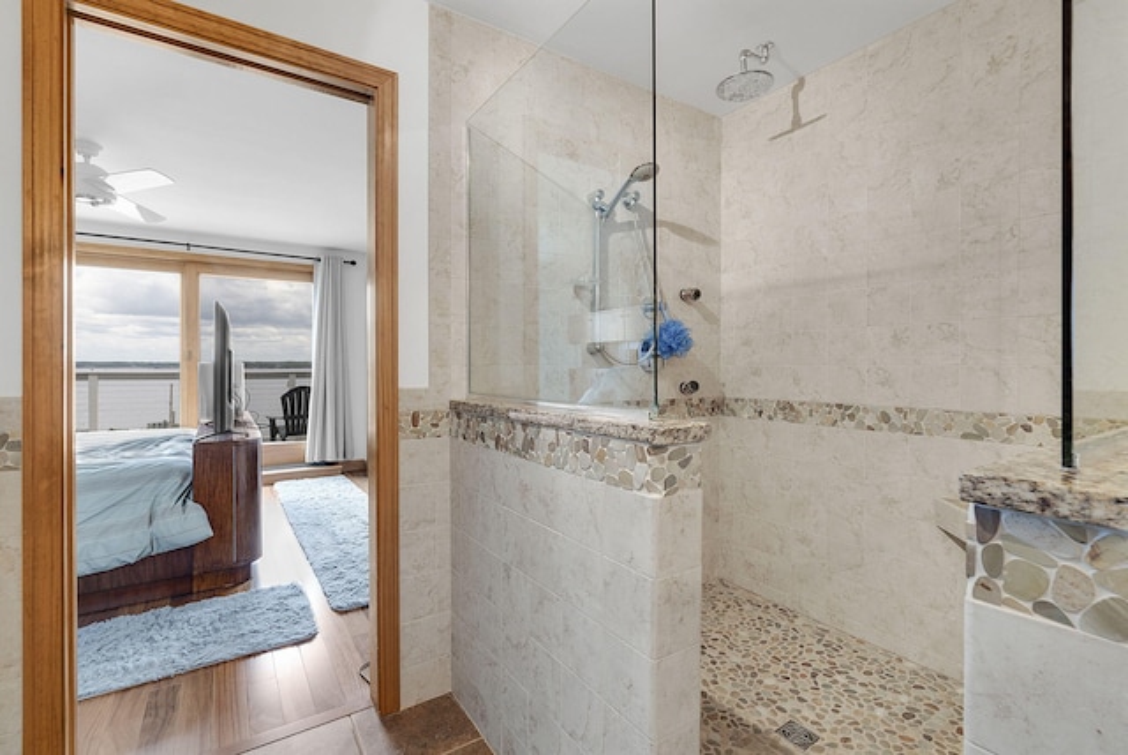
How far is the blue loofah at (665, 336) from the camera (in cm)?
226.4
